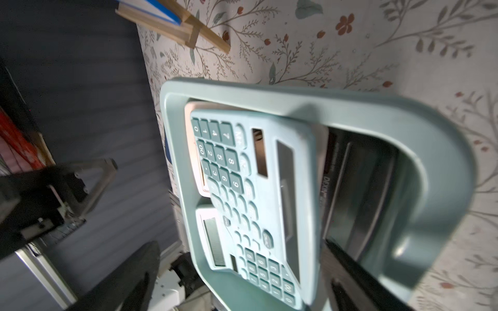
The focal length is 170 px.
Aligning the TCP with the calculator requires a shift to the right.
